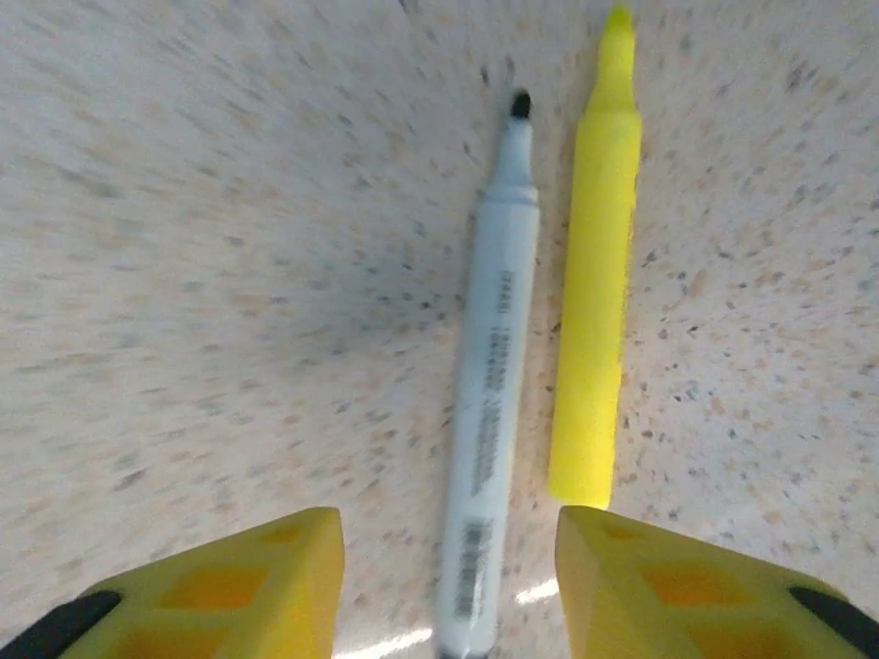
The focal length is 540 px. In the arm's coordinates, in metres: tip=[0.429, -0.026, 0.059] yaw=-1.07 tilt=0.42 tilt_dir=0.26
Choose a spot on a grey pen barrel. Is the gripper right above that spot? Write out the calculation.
Grey pen barrel: pixel (488, 426)
Going straight down, the gripper lands at: (429, 462)
Offset right in the image ≈ 0.012 m
Offset up in the image ≈ 0.012 m
Image right, in the arm's axes = (cos(yaw), sin(yaw)) = (cos(-1.07), sin(-1.07)) = (0.480, -0.877)
Image up, in the arm's axes = (-sin(yaw), cos(yaw)) = (0.877, 0.480)
Move = offset right × image right + offset up × image up = 0.012 × (0.480, -0.877) + 0.012 × (0.877, 0.480) = (0.016, -0.005) m
Goal = tip + move = (0.429, -0.026) + (0.016, -0.005) = (0.445, -0.031) m
Distance to move = √(0.016² + (-0.005)²) = 0.017 m
Lined up (within 0.02 m)? 0.017 < 0.02, so yes
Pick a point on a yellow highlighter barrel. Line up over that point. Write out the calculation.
Yellow highlighter barrel: pixel (598, 302)
Going straight down, the gripper lands at: (429, 462)
Offset right in the image ≈ 0.037 m
Offset up in the image ≈ 0.040 m
Image right, in the arm's axes = (cos(yaw), sin(yaw)) = (cos(-1.07), sin(-1.07)) = (0.480, -0.877)
Image up, in the arm's axes = (-sin(yaw), cos(yaw)) = (0.877, 0.480)
Move = offset right × image right + offset up × image up = 0.037 × (0.480, -0.877) + 0.040 × (0.877, 0.480) = (0.053, -0.013) m
Goal = tip + move = (0.429, -0.026) + (0.053, -0.013) = (0.482, -0.039) m
Distance to move = √(0.053² + (-0.013)²) = 0.055 m
Lined up before the move (within 0.02 m)? 0.055 ≥ 0.02, so no
